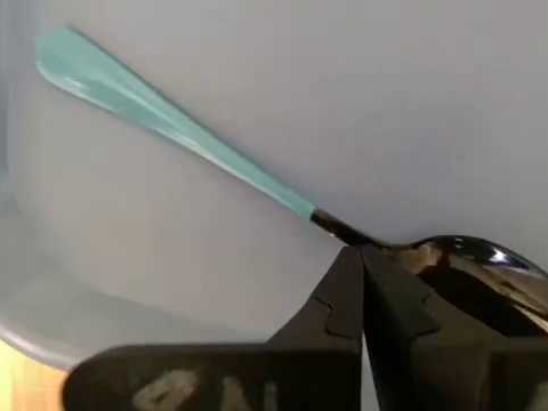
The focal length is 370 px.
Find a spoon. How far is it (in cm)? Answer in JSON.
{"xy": [496, 285], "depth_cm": 11.7}
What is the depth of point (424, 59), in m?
0.11
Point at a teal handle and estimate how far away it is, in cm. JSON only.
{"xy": [78, 66], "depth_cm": 13.2}
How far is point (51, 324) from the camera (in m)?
0.16
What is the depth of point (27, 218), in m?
0.15
